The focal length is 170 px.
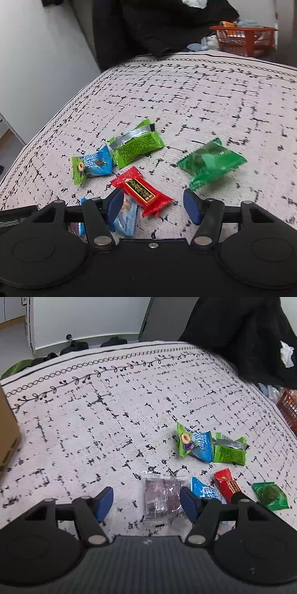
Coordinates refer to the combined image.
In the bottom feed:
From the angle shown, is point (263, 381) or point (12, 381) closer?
point (12, 381)

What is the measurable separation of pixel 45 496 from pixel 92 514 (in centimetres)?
11.2

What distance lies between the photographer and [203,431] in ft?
0.84

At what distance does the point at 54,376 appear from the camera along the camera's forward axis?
0.24 meters

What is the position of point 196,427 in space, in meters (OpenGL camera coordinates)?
(0.074, 0.027, -0.255)

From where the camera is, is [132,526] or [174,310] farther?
[174,310]

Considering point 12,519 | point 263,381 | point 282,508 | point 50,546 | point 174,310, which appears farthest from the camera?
point 174,310

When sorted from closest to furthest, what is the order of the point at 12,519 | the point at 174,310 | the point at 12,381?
the point at 12,519 → the point at 12,381 → the point at 174,310

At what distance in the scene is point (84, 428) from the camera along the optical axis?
208 mm

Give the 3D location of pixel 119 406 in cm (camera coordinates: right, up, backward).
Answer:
(-4.2, 5.6, -23.9)

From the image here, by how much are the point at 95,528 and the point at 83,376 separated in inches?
10.17

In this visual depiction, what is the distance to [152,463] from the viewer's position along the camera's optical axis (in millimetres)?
204

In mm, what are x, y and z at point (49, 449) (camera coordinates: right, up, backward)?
(-120, -5, -181)

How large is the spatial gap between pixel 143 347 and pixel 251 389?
298 millimetres

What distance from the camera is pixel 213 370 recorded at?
36.8 cm

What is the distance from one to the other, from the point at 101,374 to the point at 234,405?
26.6 centimetres

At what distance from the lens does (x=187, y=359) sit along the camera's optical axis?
36.4 centimetres

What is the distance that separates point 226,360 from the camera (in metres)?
0.43

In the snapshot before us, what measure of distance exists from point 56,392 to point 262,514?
0.28m

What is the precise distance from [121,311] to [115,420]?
1.27 m

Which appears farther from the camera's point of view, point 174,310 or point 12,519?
point 174,310

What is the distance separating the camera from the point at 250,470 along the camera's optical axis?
0.774 ft

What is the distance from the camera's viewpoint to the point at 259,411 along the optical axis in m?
0.34
